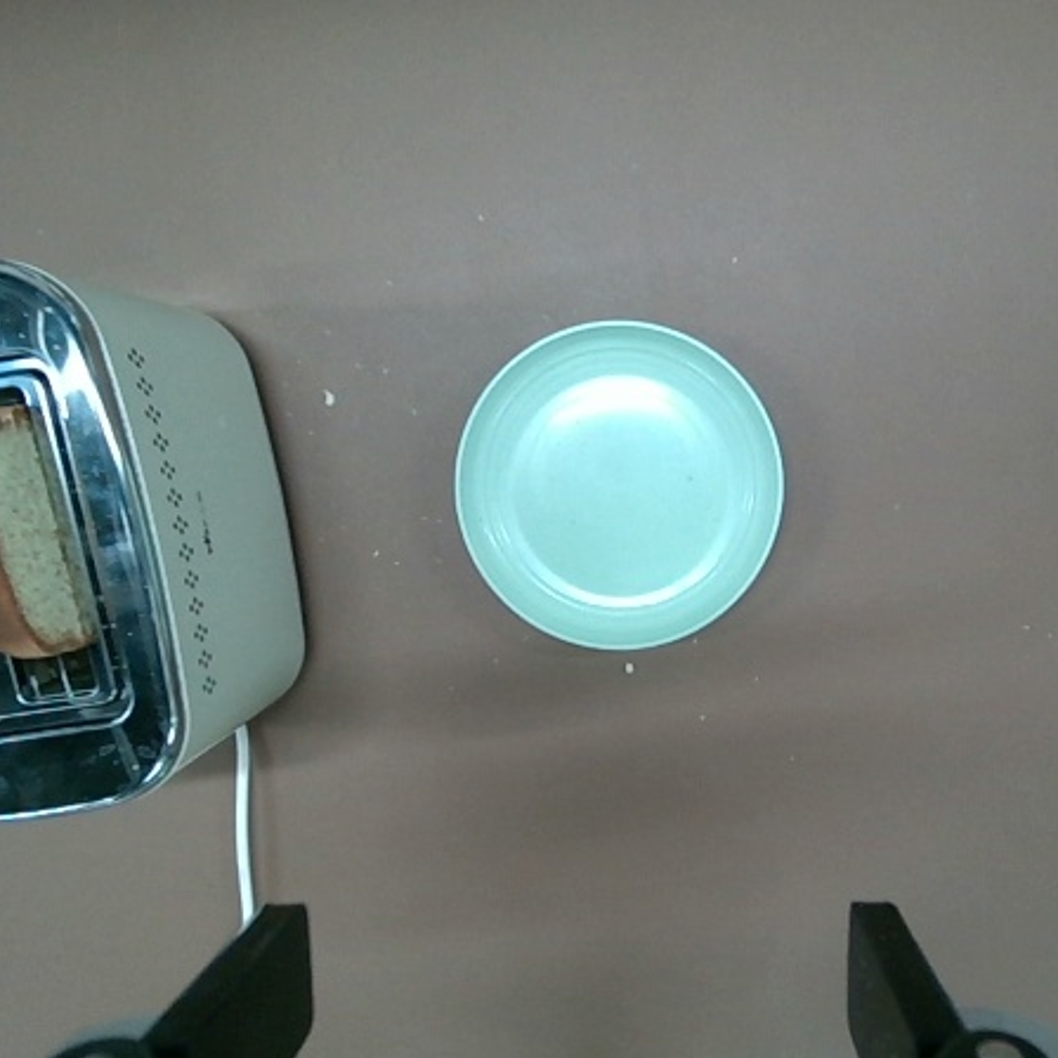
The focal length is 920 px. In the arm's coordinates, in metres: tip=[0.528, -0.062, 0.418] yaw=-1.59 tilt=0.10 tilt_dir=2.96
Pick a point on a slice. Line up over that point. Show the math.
Slice: at (15, 560)
Going straight down, the gripper lands at: (634, 553)
Error right in the picture ≈ -0.243 m
Error up in the picture ≈ 0.036 m
Picture right, in the arm's axes = (cos(yaw), sin(yaw)) = (cos(-1.59), sin(-1.59)) = (-0.019, -1.000)
Picture up, in the arm's axes = (-sin(yaw), cos(yaw)) = (1.000, -0.019)
Move = error right × picture right + error up × picture up = -0.243 × (-0.019, -1.000) + 0.036 × (1.000, -0.019) = (0.041, 0.242) m
Goal = tip + move = (0.528, -0.062) + (0.041, 0.242) = (0.569, 0.180) m
Length of the move = √(0.041² + 0.242²) = 0.245 m
Lined up to begin with (within 0.02 m)? 0.245 ≥ 0.02, so no
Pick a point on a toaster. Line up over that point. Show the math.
Toaster: at (138, 388)
Going straight down, the gripper lands at: (634, 553)
Error right in the picture ≈ -0.223 m
Error up in the picture ≈ 0.105 m
Picture right, in the arm's axes = (cos(yaw), sin(yaw)) = (cos(-1.59), sin(-1.59)) = (-0.019, -1.000)
Picture up, in the arm's axes = (-sin(yaw), cos(yaw)) = (1.000, -0.019)
Move = error right × picture right + error up × picture up = -0.223 × (-0.019, -1.000) + 0.105 × (1.000, -0.019) = (0.109, 0.221) m
Goal = tip + move = (0.528, -0.062) + (0.109, 0.221) = (0.637, 0.159) m
Length of the move = √(0.109² + 0.221²) = 0.246 m
Lined up to begin with (within 0.02 m)? 0.246 ≥ 0.02, so no
